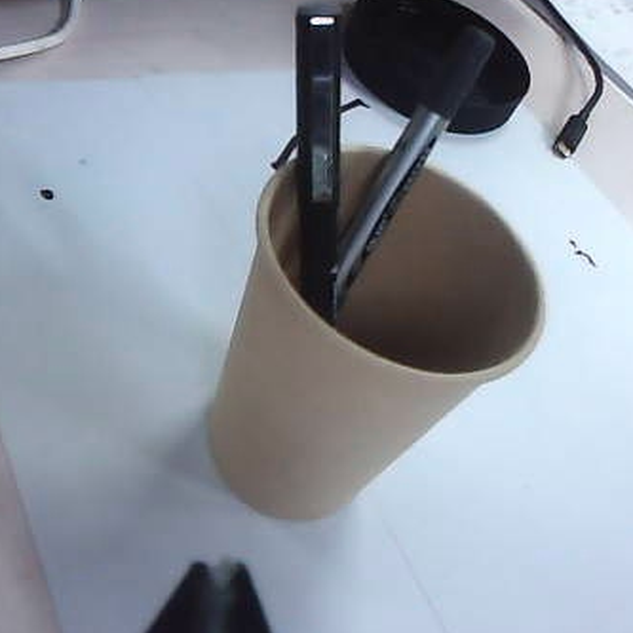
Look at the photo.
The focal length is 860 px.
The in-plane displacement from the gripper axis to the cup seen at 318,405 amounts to 1.1 cm right and 5.3 cm down.
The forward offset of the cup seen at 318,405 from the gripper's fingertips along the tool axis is 9.6 cm.
